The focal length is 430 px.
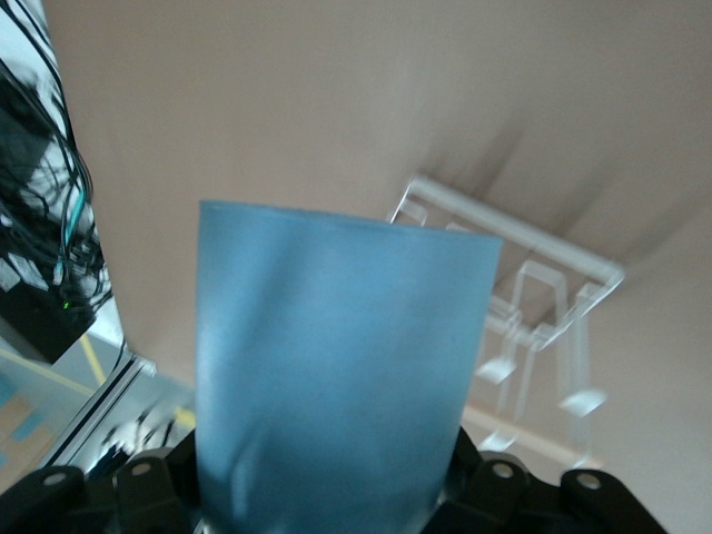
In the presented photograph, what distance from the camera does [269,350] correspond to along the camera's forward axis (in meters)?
0.115

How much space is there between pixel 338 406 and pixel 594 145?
335 millimetres

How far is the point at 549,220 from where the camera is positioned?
1.336ft

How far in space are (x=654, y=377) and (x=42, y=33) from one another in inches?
30.39

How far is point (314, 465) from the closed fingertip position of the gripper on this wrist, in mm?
47

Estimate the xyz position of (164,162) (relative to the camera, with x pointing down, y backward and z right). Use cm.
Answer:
(-13.0, -51.4, -23.4)

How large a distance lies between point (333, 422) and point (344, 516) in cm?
3.6

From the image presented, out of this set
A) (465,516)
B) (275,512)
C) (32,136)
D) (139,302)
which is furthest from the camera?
(139,302)

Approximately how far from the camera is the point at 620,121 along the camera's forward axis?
33.0 centimetres

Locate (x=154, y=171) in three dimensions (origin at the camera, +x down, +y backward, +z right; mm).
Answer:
(-124, -530, -254)

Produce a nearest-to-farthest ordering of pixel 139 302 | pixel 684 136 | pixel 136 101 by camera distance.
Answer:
pixel 684 136, pixel 136 101, pixel 139 302

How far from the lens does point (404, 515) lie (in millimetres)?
136

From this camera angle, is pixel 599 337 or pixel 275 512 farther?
pixel 599 337

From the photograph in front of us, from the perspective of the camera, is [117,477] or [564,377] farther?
[564,377]

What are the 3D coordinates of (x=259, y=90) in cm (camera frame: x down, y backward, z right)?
(-17.2, -40.8, -9.5)

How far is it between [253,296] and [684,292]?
0.457 m

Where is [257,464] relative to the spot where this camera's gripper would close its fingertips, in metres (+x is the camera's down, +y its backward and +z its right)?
(-0.007, 0.042, -0.019)

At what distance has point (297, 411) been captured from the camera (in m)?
0.115

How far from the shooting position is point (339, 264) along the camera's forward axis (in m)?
0.105

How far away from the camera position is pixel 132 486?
101 millimetres

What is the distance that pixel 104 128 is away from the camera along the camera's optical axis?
0.506m

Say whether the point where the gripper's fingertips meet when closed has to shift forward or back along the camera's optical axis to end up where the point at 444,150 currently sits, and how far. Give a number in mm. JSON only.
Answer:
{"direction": "forward", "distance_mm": 228}

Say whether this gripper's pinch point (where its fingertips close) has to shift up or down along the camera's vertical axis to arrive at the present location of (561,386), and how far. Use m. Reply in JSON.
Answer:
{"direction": "down", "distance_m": 0.091}

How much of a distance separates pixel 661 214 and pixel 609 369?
0.756ft

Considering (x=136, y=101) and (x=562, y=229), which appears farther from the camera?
(x=136, y=101)

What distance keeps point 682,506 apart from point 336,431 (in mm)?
836

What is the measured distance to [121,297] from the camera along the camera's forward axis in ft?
2.565
